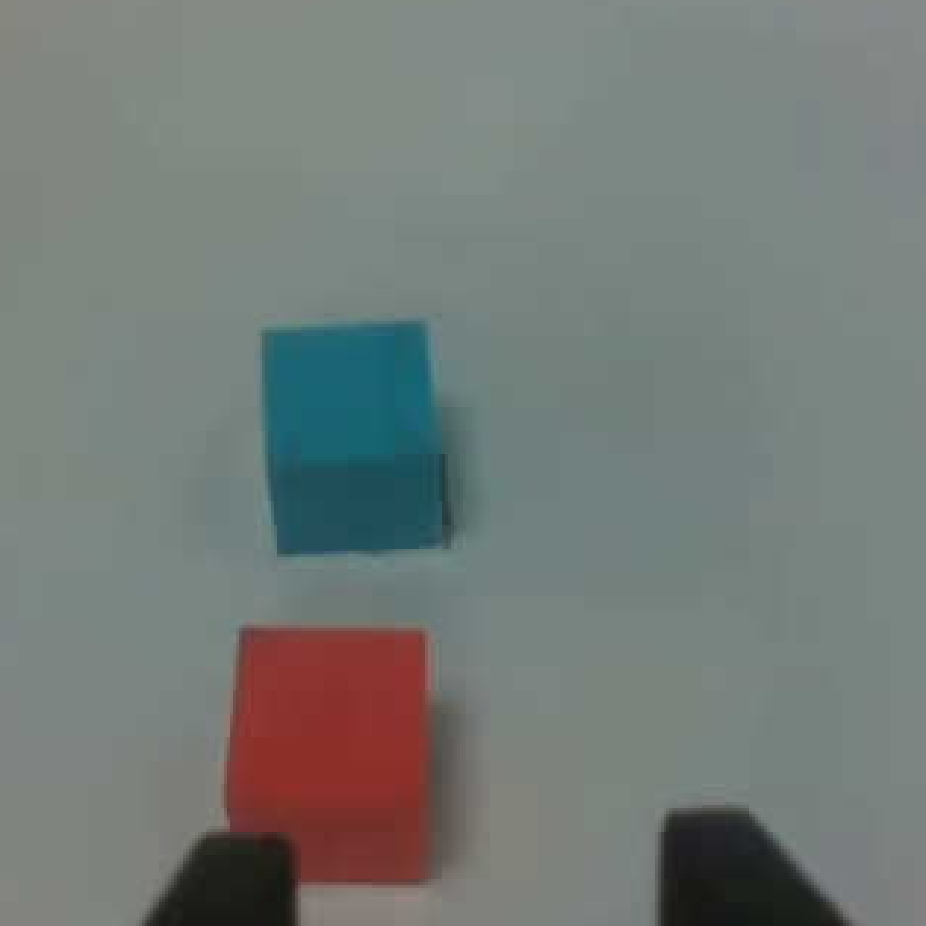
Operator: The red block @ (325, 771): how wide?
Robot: The red block @ (325, 771) is roughly 4.0 centimetres across.
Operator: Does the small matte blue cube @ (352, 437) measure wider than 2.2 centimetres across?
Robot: yes
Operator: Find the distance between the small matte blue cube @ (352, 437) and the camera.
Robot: The small matte blue cube @ (352, 437) appears at a camera distance of 41.4 centimetres.
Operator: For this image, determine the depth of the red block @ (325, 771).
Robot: In this image, the depth of the red block @ (325, 771) is roughly 36.3 centimetres.
